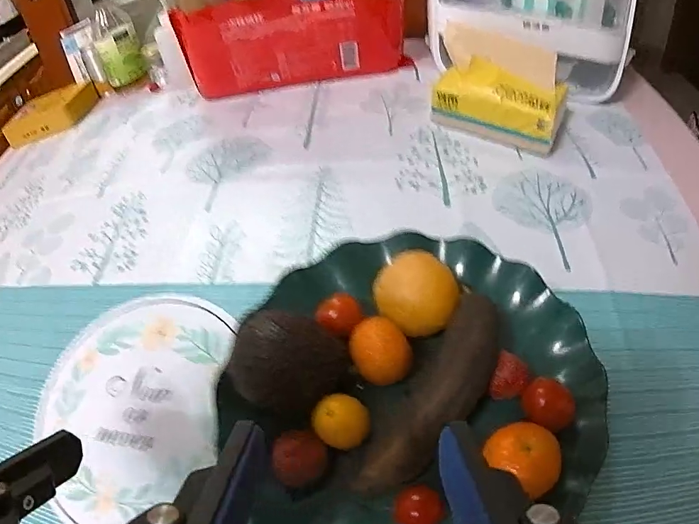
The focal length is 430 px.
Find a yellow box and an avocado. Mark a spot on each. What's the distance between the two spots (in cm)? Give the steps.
Yellow box: at (59, 110), depth ≈ 53.7 cm
Avocado: at (284, 363), depth ≈ 23.2 cm
Difference across the image ≈ 58.1 cm
Depth difference = 53.7 - 23.2 = 30.5 cm
Straight-line distance = sqrt(difference across the image^2 + depth difference^2) = sqrt(58.1^2 + 30.5^2) = 65.6 cm
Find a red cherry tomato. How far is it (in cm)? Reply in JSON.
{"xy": [418, 510], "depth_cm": 20.7}
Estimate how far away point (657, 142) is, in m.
0.405
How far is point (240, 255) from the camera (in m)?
0.354
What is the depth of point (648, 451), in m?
0.228
